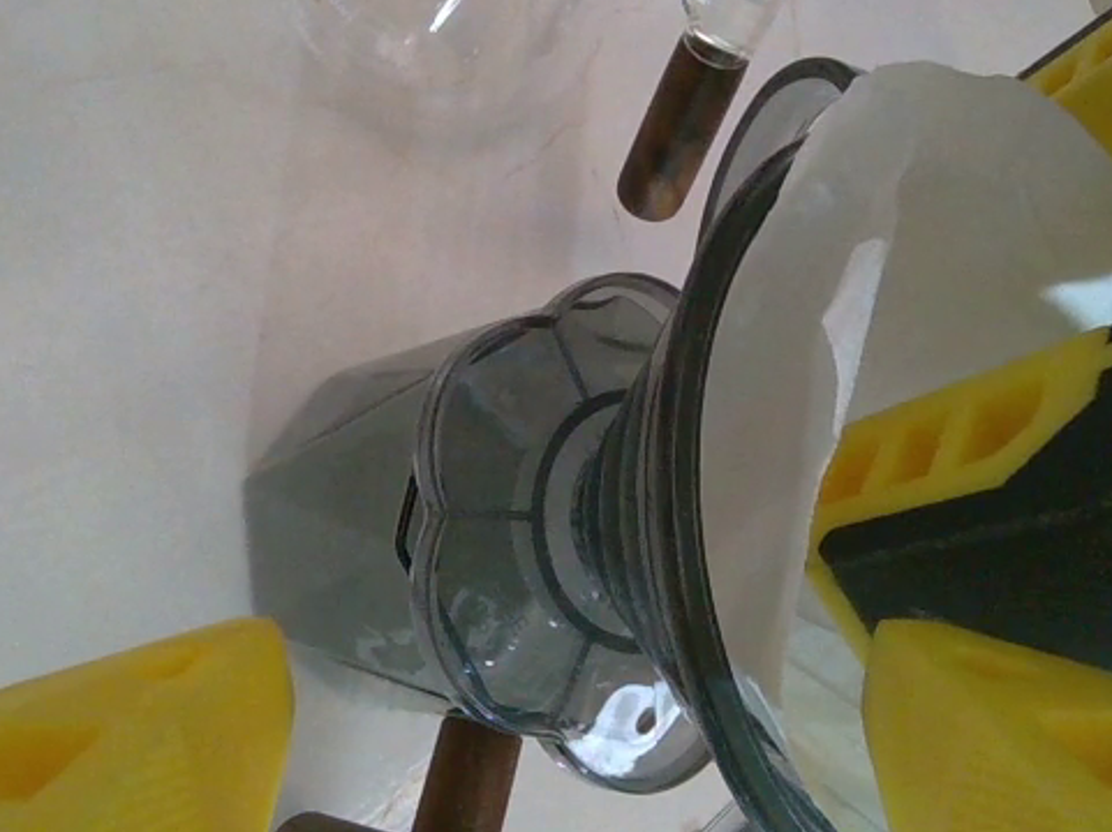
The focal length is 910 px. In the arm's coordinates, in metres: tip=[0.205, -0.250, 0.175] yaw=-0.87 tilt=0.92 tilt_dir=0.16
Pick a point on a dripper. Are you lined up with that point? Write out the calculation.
Dripper: pixel (519, 511)
Where the gripper would land if lowered vertically: (212, 638)
Gap right in the image ~ 0.028 m
Gap up in the image ~ 0.024 m
Image right, in the arm's axes = (cos(yaw), sin(yaw)) = (cos(-0.87), sin(-0.87)) = (0.645, -0.764)
Image up, in the arm's axes = (-sin(yaw), cos(yaw)) = (0.764, 0.645)
Move = gap right * image right + gap up * image up = 0.028 * (0.645, -0.764) + 0.024 * (0.764, 0.645) = (0.036, -0.006) m
Target = tip + move = (0.205, -0.250) + (0.036, -0.006) = (0.241, -0.256) m
Length of the move = sqrt(0.036**2 + (-0.006)**2) = 0.036 m
Lined up (within 0.02 m)? 0.036 >= 0.02, so no
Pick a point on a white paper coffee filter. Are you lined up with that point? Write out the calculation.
White paper coffee filter: pixel (935, 234)
Where the gripper would land if lowered vertically: (212, 638)
Gap right in the image ~ 0.044 m
Gap up in the image ~ 0.052 m
Image right, in the arm's axes = (cos(yaw), sin(yaw)) = (cos(-0.87), sin(-0.87)) = (0.645, -0.764)
Image up, in the arm's axes = (-sin(yaw), cos(yaw)) = (0.764, 0.645)
Move = gap right * image right + gap up * image up = 0.044 * (0.645, -0.764) + 0.052 * (0.764, 0.645) = (0.068, 0.000) m
Target = tip + move = (0.205, -0.250) + (0.068, 0.000) = (0.273, -0.250) m
Length of the move = sqrt(0.068**2 + 0.000**2) = 0.068 m
Lined up (within 0.02 m)? 0.068 >= 0.02, so no
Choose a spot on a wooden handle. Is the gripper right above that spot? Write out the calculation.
Wooden handle: pixel (666, 144)
Where the gripper would land if lowered vertically: (212, 638)
Gap right in the image ~ 0.099 m
Gap up in the image ~ 0.134 m
Image right, in the arm's axes = (cos(yaw), sin(yaw)) = (cos(-0.87), sin(-0.87)) = (0.645, -0.764)
Image up, in the arm's axes = (-sin(yaw), cos(yaw)) = (0.764, 0.645)
Move = gap right * image right + gap up * image up = 0.099 * (0.645, -0.764) + 0.134 * (0.764, 0.645) = (0.166, 0.011) m
Target = tip + move = (0.205, -0.250) + (0.166, 0.011) = (0.371, -0.239) m
Length of the move = sqrt(0.166**2 + 0.011**2) = 0.166 m
Lined up (within 0.02 m)? 0.166 >= 0.02, so no
